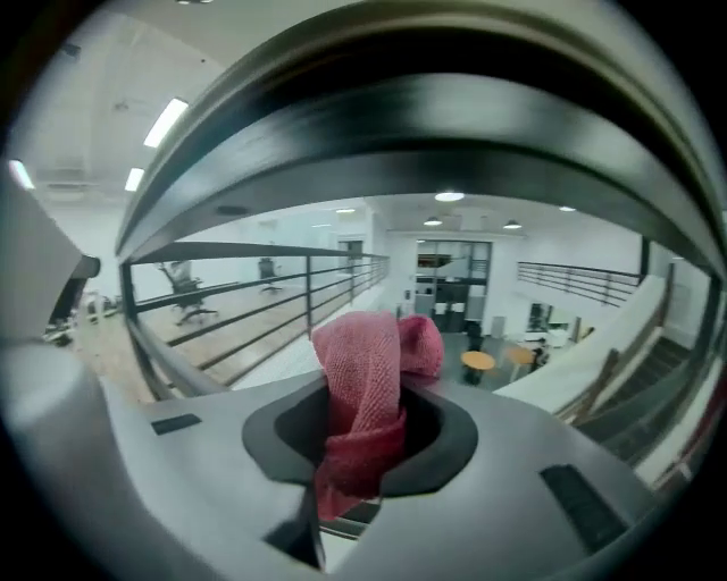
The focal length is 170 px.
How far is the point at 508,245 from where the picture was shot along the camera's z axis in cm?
634.8

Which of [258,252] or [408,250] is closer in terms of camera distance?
[258,252]

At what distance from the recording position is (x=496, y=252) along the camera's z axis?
21.702ft

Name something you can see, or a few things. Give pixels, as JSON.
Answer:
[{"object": "rail", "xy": [431, 125]}, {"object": "bunched cloth", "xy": [365, 375]}]

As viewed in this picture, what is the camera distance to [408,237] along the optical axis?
24.783ft

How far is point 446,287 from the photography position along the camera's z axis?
7702mm

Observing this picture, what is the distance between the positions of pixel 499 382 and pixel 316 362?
5.989m

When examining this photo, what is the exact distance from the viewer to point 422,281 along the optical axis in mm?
7995

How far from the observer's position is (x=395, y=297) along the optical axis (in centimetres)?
810.8

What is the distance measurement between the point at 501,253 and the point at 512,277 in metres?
1.256

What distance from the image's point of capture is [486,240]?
661.1cm

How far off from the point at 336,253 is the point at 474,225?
18.076ft

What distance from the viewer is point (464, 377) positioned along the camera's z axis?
4.766m

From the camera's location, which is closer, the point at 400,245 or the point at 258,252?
the point at 258,252

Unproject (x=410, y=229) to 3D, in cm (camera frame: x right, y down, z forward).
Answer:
(210.2, -250.1, 723.8)

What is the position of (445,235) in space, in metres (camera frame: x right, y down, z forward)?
(3.651, -2.243, 6.980)

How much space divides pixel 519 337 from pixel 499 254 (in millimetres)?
4211
